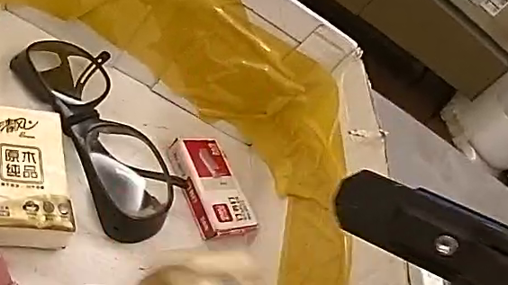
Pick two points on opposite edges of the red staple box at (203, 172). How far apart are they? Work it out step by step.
True span ≈ 7.1 cm
Edge pixels: (187, 138), (234, 234)
Span in the image = √((234 - 187)² + (234 - 138)²) = 107 px
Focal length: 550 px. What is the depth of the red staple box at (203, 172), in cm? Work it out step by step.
Distance from the camera = focal length · true span / span in the image = 550 · 7.1 / 107 = 36.5 cm
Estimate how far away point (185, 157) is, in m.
0.36
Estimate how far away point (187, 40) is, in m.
0.37
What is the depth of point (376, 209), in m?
0.15
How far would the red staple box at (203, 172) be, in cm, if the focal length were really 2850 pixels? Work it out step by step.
Distance from the camera = focal length · true span / span in the image = 2850 · 7.1 / 107 = 189.1 cm
